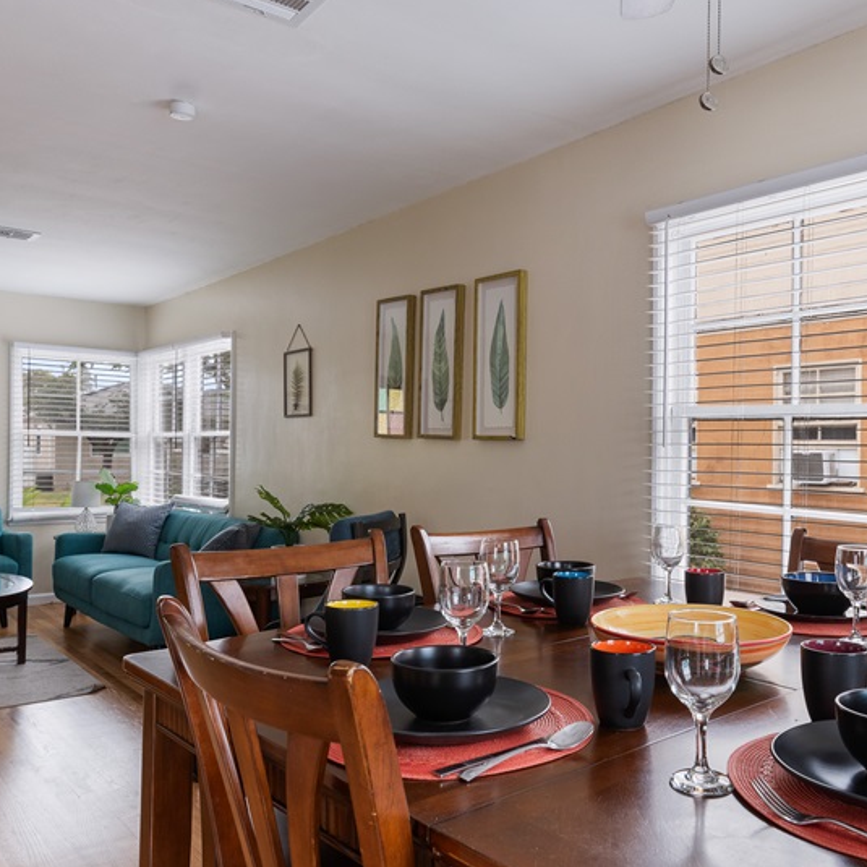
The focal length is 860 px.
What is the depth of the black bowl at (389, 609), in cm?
162.1
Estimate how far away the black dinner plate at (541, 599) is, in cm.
208.8
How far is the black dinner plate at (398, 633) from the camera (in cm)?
165.2
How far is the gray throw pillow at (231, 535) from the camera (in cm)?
448.8
